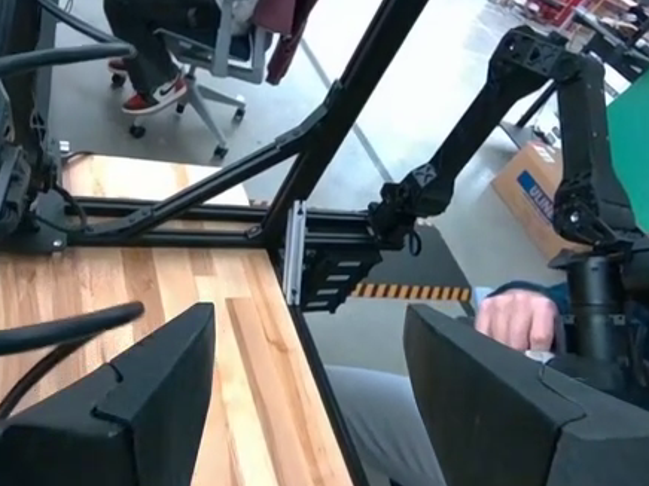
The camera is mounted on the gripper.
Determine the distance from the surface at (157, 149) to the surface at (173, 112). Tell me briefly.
Around 0.32 metres, point to point.
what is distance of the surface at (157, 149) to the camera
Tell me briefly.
That's 2.18 metres.
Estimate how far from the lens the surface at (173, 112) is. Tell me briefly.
About 2.40 metres.
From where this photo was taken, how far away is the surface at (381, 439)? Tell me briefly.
The surface at (381, 439) sits about 0.92 metres away.
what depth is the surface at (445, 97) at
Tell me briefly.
4.13 metres or so.
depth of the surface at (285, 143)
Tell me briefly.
About 0.61 metres.
